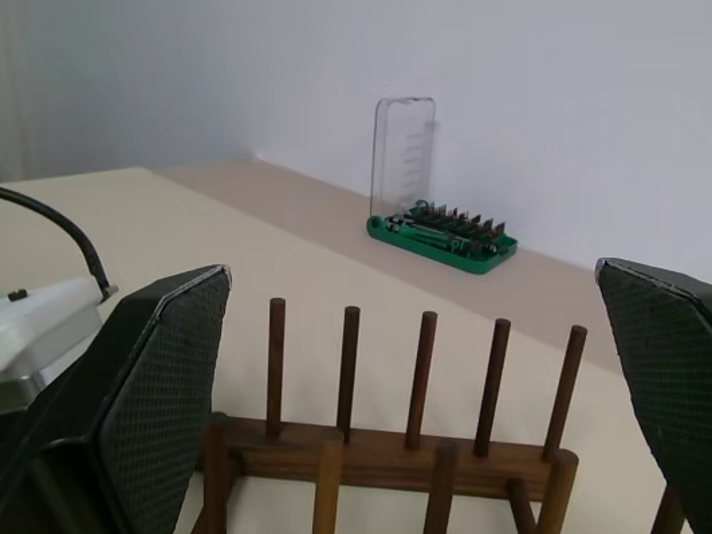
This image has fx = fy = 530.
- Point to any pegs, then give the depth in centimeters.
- <419, 377>, 24.4 cm
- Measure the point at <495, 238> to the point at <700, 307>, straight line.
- I'd say 54.6 cm.
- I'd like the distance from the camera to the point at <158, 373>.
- 7.1 cm from the camera.
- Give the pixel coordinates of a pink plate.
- I'd need a view that shows the pink plate, and this one doesn't.
